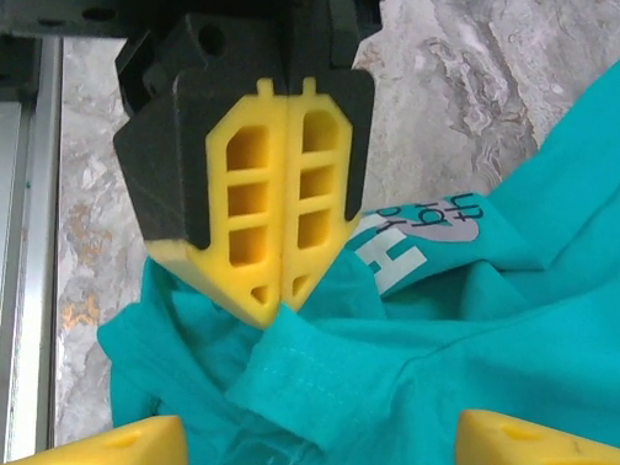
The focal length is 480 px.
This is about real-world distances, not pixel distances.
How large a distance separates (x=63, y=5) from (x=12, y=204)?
7.79 inches

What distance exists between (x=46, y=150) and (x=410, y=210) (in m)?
0.208

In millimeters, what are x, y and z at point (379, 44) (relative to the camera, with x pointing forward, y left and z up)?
(377, -54, 145)

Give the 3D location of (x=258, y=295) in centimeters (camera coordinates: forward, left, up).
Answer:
(12.4, 1.3, -1.7)

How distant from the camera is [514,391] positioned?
0.578ft

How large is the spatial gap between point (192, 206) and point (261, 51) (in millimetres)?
37

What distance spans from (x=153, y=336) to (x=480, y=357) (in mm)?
129

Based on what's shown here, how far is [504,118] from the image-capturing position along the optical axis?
35.5cm

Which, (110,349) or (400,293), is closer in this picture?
(110,349)

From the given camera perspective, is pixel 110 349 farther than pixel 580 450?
Yes

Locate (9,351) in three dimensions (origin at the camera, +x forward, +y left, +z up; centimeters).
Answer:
(21.5, 13.6, -5.4)

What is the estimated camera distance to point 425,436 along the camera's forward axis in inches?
6.07

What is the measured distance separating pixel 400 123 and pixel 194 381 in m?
0.222

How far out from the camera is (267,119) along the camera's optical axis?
0.352 ft

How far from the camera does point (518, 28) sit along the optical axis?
0.422m

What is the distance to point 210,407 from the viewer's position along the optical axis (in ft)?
0.655

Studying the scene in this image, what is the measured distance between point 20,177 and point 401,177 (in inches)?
8.71

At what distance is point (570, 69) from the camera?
0.403 meters

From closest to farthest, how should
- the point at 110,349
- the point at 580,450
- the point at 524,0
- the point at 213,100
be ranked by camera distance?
1. the point at 580,450
2. the point at 213,100
3. the point at 110,349
4. the point at 524,0

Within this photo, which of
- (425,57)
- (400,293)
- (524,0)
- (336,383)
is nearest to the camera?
(336,383)

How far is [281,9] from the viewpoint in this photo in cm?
10.7

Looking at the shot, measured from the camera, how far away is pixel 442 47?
1.275 feet

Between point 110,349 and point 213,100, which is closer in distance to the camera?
point 213,100
